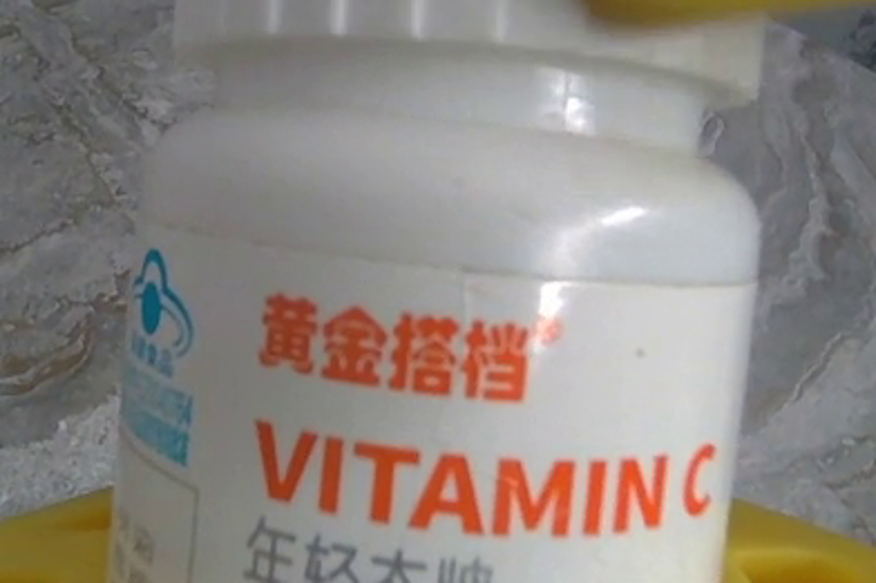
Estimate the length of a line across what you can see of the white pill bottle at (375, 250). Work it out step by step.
Real span ≈ 3.8 cm
Edges: (140, 230), (753, 284)
Apparent span = √((753 - 140)² + (284 - 230)²) = 615 px
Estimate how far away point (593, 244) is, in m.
0.05
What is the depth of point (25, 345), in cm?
28.8
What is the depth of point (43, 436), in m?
0.27
